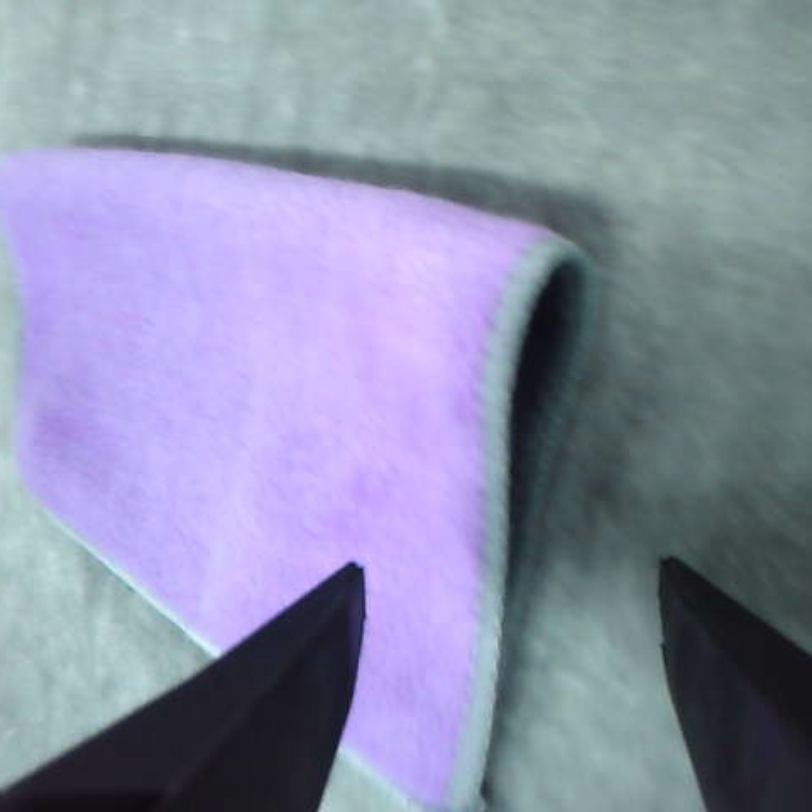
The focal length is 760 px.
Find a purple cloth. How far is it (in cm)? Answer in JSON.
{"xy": [266, 367], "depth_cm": 17.9}
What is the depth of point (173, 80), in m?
0.23
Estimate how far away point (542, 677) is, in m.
0.15
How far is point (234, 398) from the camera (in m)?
0.19
